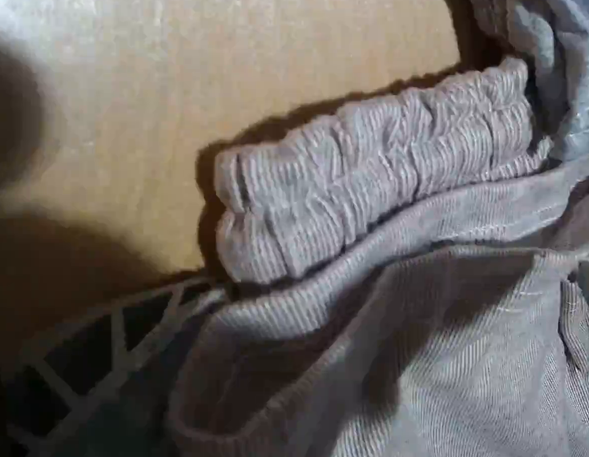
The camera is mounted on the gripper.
the spot at pixel [214, 205] depth (from camera):
11.9 centimetres
range to the spot at pixel [78, 243]:
10.4 centimetres
the spot at pixel [530, 158] vs the spot at pixel [499, 408] farther:
the spot at pixel [499, 408]
proximity winner the spot at pixel [450, 123] vs the spot at pixel [58, 131]:
the spot at pixel [58, 131]
the spot at pixel [215, 266] distance to camera:
12.2 centimetres
line length the spot at pixel [450, 123] to the spot at pixel [214, 205]:
6.1 centimetres
